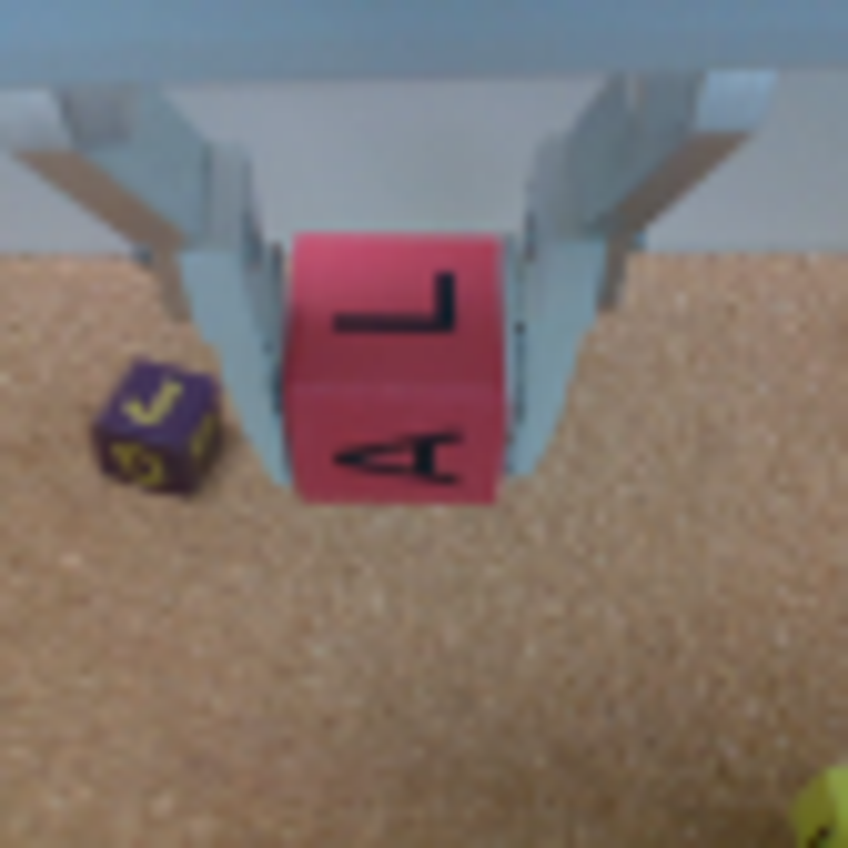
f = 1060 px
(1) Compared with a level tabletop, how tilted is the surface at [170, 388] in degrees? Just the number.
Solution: 2
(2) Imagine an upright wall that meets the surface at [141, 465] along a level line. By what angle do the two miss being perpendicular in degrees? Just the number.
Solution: 88
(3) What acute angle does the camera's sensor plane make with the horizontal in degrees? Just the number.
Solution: 38
